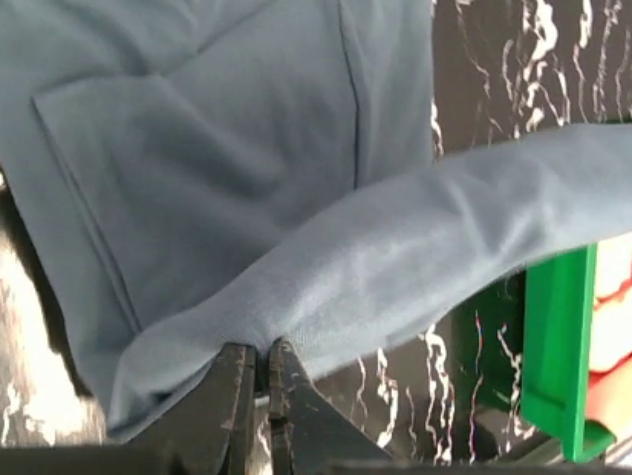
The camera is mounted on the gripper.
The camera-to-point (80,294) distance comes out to 28 centimeters.
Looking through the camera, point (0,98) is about 24 centimeters away.
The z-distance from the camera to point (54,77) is 25 centimeters.
